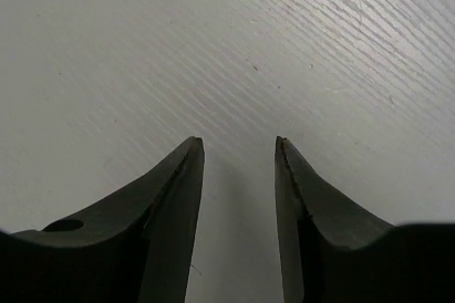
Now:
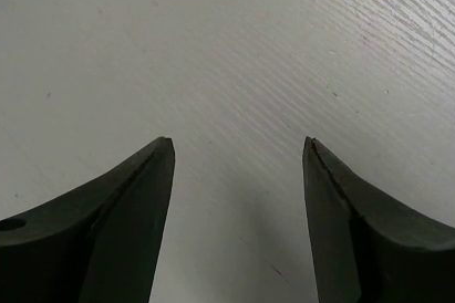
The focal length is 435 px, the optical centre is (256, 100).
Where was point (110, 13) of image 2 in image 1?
out of view
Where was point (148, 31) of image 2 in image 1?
out of view
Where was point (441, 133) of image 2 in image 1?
[366, 110]
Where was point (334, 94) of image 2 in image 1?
[255, 68]
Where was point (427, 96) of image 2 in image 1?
[353, 71]
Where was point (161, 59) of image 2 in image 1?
[58, 25]
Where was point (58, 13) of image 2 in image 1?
out of view
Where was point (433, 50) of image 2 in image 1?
[360, 21]
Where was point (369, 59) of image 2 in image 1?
[292, 29]
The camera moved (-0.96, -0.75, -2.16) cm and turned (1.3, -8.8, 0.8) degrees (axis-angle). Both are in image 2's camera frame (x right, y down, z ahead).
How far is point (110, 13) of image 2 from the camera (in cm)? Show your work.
In image 1: out of view, so can't triangulate
Depth ≈ 25.3 cm
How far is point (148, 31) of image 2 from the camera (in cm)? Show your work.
In image 1: out of view, so can't triangulate
Depth ≈ 24.6 cm
